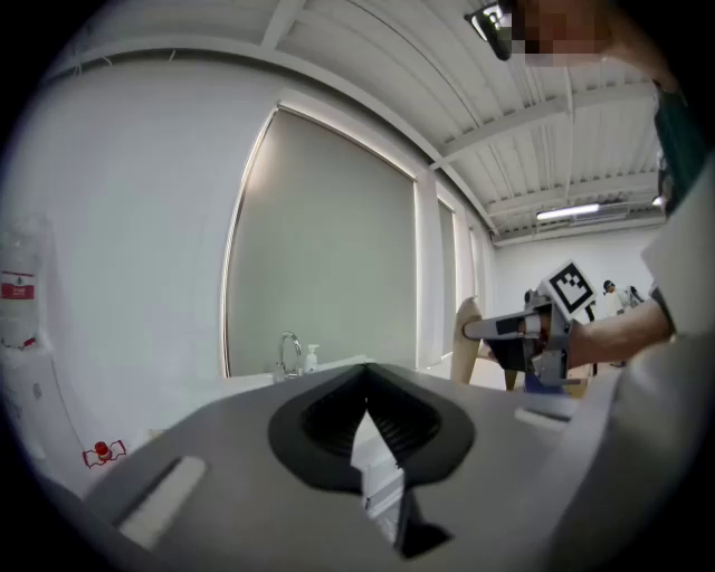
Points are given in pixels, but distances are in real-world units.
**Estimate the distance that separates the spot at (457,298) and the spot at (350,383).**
250.6 centimeters

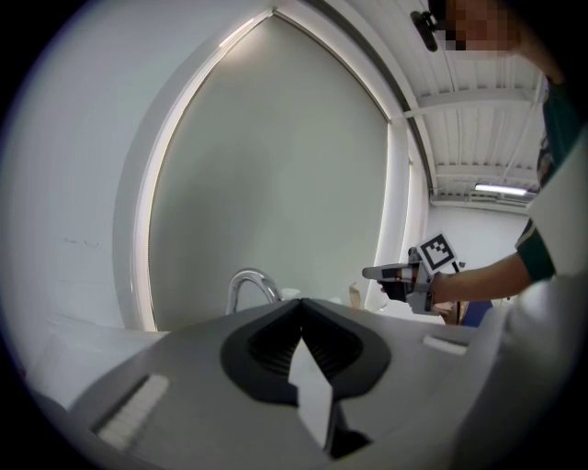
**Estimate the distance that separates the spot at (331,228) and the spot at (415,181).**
225.8 centimeters

